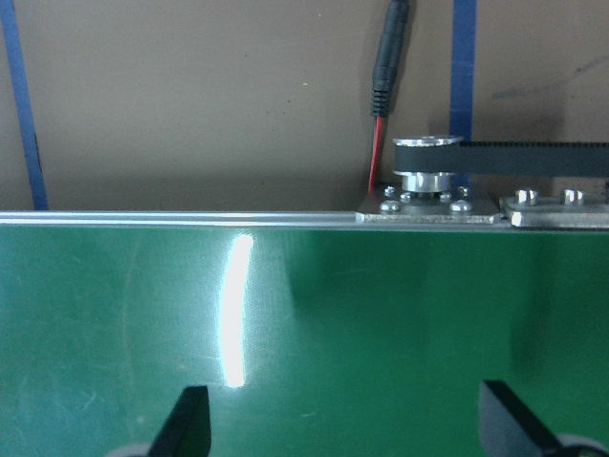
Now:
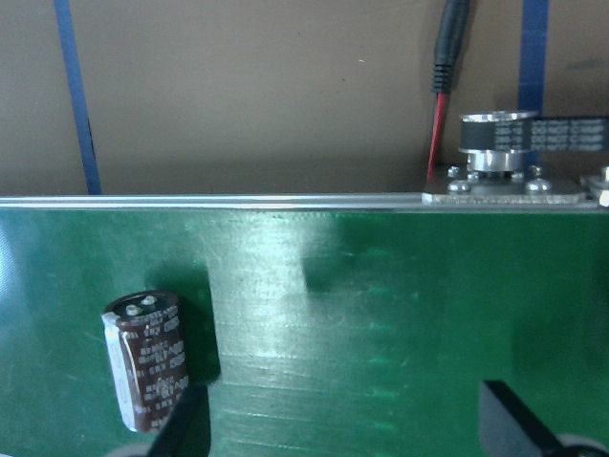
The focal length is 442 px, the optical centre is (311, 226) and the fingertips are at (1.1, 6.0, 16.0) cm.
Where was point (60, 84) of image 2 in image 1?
[6, 98]
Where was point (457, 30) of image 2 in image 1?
[393, 58]
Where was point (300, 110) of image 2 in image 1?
[248, 129]
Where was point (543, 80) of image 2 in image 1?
[472, 107]
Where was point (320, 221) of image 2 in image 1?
[277, 237]
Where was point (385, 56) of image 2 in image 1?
[328, 81]
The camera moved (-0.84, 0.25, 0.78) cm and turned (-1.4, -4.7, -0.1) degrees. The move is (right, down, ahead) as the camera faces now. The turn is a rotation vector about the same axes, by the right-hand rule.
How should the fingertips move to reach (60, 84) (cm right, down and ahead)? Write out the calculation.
Match in image 1: (6, 98)
Lens distortion: small
Without the rotation = (6, 98) rotated by (1.4, 4.7, 0.1) degrees = (55, 93)
Disparity in y = 93 - 84 = 9 px, too small to triangulate
Depth by eye: about 25.9 cm
Right of the camera = (x - centre x) * depth / focal length = (60 - 311) * 25.9 / 442 = -14.7 cm
Down from the camera = (y - centre y) * depth / focal length = (84 - 226) * 25.9 / 442 = -8.3 cm
Offset = (right, down, depth) - fingertips = (-14.7, -8.3, 25.9) - (1.1, 6.0, 16.0) = (-15.8, -14.3, 9.9) cm
Is that point where the fingertips would close? no
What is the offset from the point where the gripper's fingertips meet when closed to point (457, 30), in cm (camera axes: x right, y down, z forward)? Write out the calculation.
Match in image 1: (393, 58)
Lens distortion: small
Without the rotation = (393, 58) rotated by (1.4, 4.7, 0.1) degrees = (432, 42)
Disparity in x = 432 - 457 = -25 px
Pixels from centre = 432 - 311 = 121 px
Depth = (focal length * move right - pixels from centre * move ahead) / disparity = (442 * (-0.84) - 121 * 0.78) / (-25) = (-371.28 - 94.38) / (-25) = -465.66 / (-25) = 18.6 cm
Right of the camera = (x - centre x) * depth / focal length = (457 - 311) * 18.6 / 442 = 6.1 cm
Down from the camera = (y - centre y) * depth / focal length = (30 - 226) * 18.6 / 442 = -8.2 cm
Offset = (right, down, depth) - fingertips = (6.1, -8.2, 18.6) - (1.1, 6.0, 16.0) = (5.0, -14.2, 2.6) cm
Is that point where the fingertips would close? no
